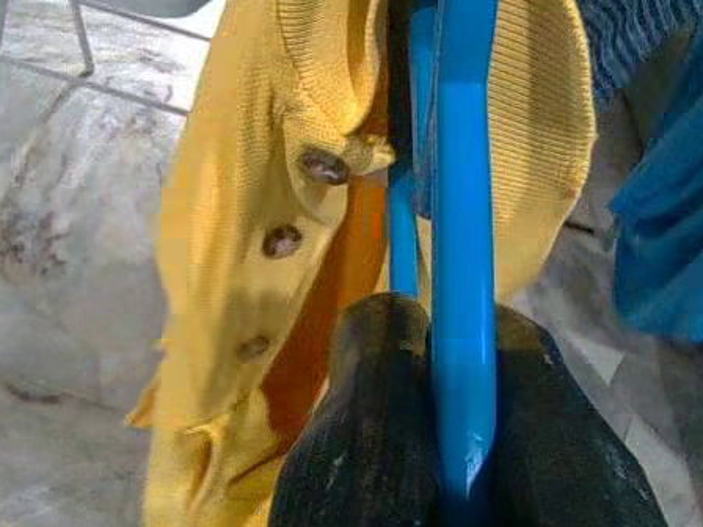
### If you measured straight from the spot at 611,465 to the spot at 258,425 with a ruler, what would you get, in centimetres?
13.1 cm

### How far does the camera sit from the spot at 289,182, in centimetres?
14.2 cm

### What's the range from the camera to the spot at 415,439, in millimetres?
63 mm

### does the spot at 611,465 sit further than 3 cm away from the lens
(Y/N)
Y

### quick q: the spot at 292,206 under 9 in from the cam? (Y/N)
Y

